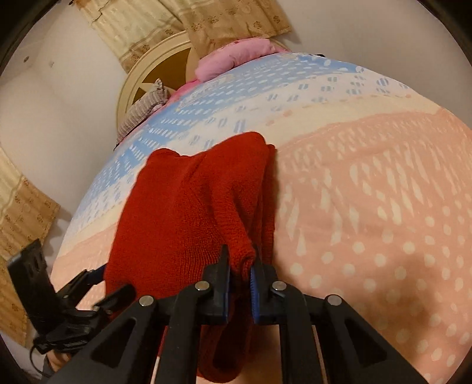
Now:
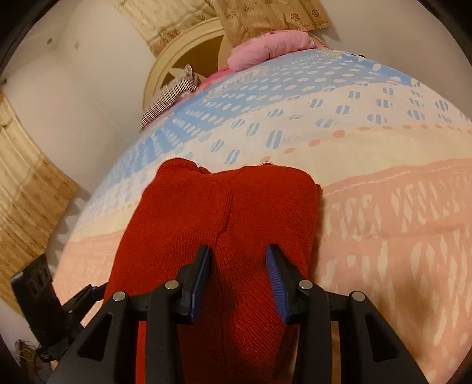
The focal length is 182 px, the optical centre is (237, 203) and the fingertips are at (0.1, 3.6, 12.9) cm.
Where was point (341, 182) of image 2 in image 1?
[289, 141]
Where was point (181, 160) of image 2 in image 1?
[166, 150]
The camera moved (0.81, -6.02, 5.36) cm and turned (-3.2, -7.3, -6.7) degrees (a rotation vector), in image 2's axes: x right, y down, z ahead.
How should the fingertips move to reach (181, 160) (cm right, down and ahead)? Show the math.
In image 1: (166, 150)
Lens distortion: too large to triangulate
Depth ~ 24.2 cm
Right of the camera ~ -7.9 cm
Down from the camera ~ -6.1 cm
Offset = (right, down, depth) - fingertips = (-7.9, -6.1, 24.2) - (0.1, 3.6, 12.9) = (-8.0, -9.7, 11.3) cm
If I closed now, would that point be between the fingertips? no
